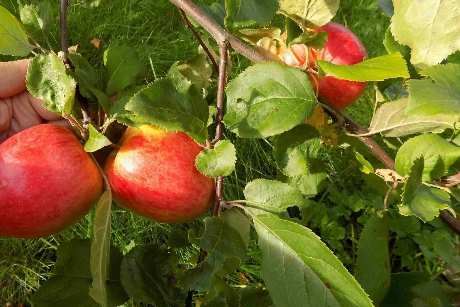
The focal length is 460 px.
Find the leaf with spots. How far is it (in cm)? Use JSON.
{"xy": [374, 259], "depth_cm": 29.2}
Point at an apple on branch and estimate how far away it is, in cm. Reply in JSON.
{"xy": [35, 183], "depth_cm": 30.7}
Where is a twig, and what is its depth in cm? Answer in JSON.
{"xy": [218, 137], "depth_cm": 28.2}
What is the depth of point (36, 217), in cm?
31.1
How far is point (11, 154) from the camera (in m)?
0.318
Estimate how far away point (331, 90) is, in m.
0.342
